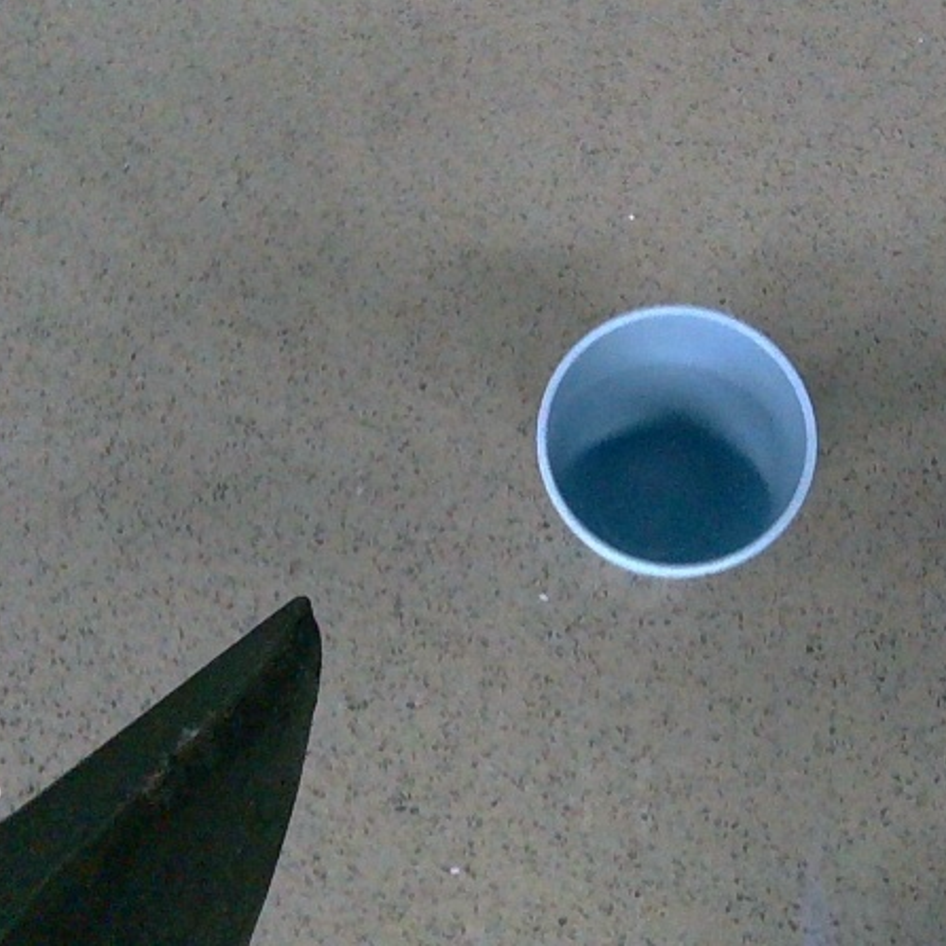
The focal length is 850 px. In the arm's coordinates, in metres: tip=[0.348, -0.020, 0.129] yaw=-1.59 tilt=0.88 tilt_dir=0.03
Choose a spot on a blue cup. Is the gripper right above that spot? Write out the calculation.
Blue cup: pixel (676, 422)
Spot straight below the gripper: (627, 721)
Error right in the picture: about 0.017 m
Error up in the picture: about 0.108 m
Picture right, in the arm's axes = (cos(yaw), sin(yaw)) = (cos(-1.59), sin(-1.59)) = (-0.019, -1.000)
Picture up, in the arm's axes = (-sin(yaw), cos(yaw)) = (1.000, -0.019)
Move = error right * picture right + error up * picture up = 0.017 * (-0.019, -1.000) + 0.108 * (1.000, -0.019) = (0.108, -0.019) m
Goal = tip + move = (0.348, -0.020) + (0.108, -0.019) = (0.456, -0.039) m
Distance to move = sqrt(0.108^2 + (-0.019)^2) = 0.110 m
Lined up (within 0.02 m)? 0.110 >= 0.02, so no
